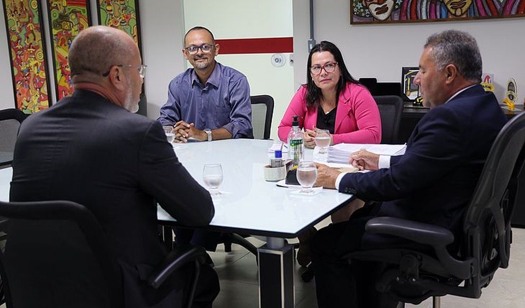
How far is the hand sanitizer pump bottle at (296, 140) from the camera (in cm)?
244.5
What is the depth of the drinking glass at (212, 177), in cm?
203.5
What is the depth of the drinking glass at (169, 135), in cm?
293.9
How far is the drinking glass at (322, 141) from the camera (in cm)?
263.7
